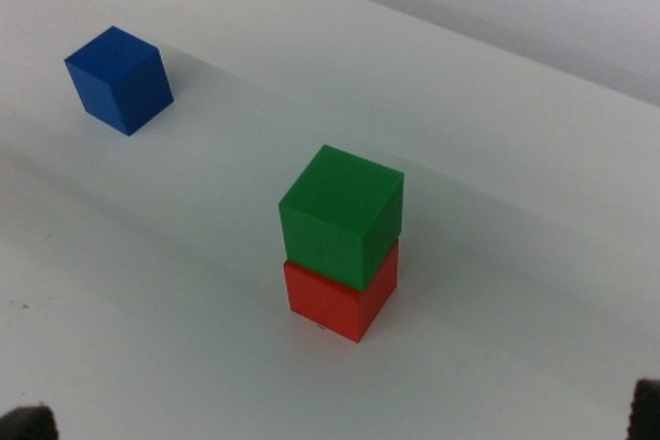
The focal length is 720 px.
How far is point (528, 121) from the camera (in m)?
0.55
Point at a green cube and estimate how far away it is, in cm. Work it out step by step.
Position in the image: (340, 208)
Edge pixels: (317, 271), (364, 160)
Size in pixels = √((364 - 317)² + (271 - 160)²) = 121 px
Actual size ≈ 6.8 cm
Depth = focal length × actual size / size in pixels = 720 × 6.8 / 121 = 40.5 cm
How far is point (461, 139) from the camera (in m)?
0.54
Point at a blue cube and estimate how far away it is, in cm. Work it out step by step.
Position in the image: (117, 67)
Edge pixels: (85, 106), (159, 54)
Size in pixels = √((159 - 85)² + (106 - 54)²) = 90 px
Actual size ≈ 7.1 cm
Depth = focal length × actual size / size in pixels = 720 × 7.1 / 90 = 56.8 cm
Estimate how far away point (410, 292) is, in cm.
46.2
